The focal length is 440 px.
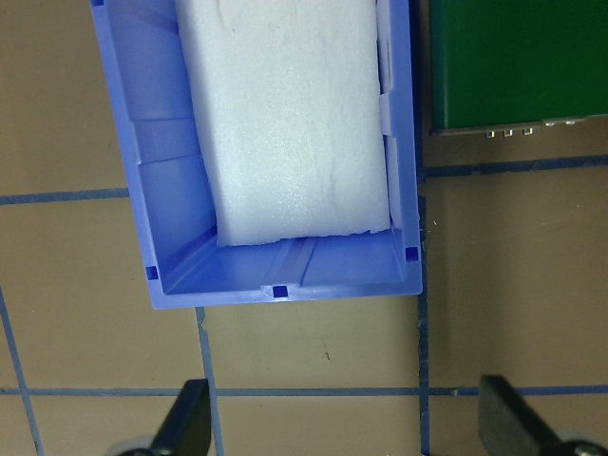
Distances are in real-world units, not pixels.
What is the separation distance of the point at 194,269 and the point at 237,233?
64mm

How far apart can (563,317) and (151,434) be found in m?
0.48

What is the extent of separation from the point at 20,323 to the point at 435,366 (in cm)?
47.1

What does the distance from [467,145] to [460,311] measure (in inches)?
6.52

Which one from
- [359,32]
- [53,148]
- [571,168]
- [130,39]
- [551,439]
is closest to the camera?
[551,439]

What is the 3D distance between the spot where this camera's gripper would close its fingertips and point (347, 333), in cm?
31.1

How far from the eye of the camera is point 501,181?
0.41m

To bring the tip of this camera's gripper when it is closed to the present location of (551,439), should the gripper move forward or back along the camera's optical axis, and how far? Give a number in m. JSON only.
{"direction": "back", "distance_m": 0.050}

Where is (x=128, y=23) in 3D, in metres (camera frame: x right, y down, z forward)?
(-0.127, -0.145, 0.310)

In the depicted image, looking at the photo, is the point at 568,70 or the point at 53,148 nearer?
the point at 568,70

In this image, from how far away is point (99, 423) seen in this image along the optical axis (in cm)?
53.1

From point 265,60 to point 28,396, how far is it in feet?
1.60

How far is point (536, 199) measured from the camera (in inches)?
16.17

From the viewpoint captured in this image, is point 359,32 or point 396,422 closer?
point 359,32

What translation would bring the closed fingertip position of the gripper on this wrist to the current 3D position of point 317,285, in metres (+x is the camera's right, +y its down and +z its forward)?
(-0.005, -0.017, 0.153)

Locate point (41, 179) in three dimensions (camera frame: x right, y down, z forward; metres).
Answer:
(-0.279, -0.050, 0.459)

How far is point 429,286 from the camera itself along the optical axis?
44.3 centimetres

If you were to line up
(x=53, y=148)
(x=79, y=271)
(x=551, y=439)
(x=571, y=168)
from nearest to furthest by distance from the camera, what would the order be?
(x=551, y=439)
(x=571, y=168)
(x=53, y=148)
(x=79, y=271)

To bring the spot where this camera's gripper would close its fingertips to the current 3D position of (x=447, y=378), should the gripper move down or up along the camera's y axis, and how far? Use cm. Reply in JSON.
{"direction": "down", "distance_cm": 10.2}

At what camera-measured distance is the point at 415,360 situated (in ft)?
1.53

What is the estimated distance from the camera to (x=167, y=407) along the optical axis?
0.51m

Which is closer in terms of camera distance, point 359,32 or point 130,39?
point 130,39

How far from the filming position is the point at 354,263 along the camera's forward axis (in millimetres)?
347

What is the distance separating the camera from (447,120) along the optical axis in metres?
0.34

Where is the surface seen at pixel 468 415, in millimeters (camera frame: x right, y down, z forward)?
(174, 204, 476)

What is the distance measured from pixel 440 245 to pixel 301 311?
157 mm

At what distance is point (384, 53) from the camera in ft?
1.09
